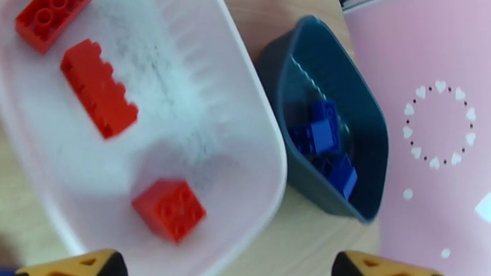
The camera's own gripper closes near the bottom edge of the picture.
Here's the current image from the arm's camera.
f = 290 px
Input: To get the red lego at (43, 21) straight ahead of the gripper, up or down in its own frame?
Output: Up.
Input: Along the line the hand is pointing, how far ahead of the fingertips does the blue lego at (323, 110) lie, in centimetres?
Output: ~24.9cm.
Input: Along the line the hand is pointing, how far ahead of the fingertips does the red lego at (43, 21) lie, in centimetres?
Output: ~11.3cm.
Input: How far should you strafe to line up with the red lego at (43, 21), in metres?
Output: Left: 0.125m.
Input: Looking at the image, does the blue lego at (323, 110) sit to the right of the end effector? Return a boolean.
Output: True
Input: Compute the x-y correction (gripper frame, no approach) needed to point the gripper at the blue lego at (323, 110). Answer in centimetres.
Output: Right: 11.5cm and down: 5.4cm.
